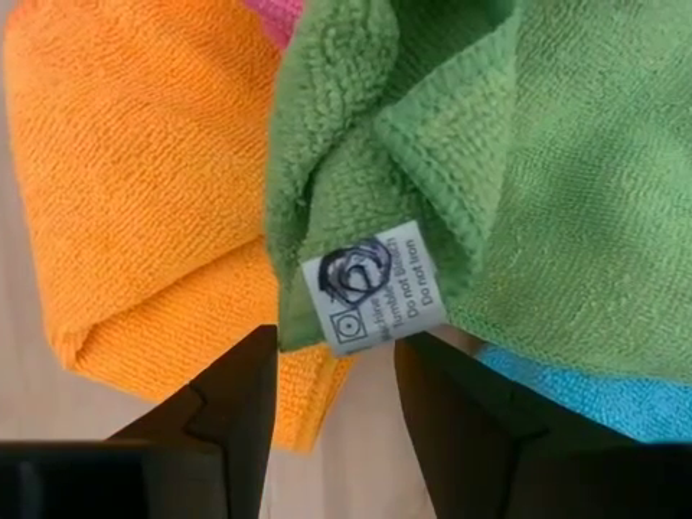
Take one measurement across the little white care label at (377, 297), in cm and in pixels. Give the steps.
Physical size ≈ 1.9 cm
Edges: (359, 243), (392, 340)
Size in the image = sqrt((392 - 359)^2 + (340 - 243)^2) = 102 px
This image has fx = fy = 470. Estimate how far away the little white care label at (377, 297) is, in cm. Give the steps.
Depth = focal length * physical size / size in the image = 470 * 1.9 / 102 = 8.8 cm
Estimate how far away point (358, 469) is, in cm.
16.9
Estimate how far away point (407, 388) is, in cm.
9.7
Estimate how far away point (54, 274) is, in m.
0.147
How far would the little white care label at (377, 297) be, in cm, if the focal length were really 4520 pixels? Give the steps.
Depth = focal length * physical size / size in the image = 4520 * 1.9 / 102 = 84.2 cm
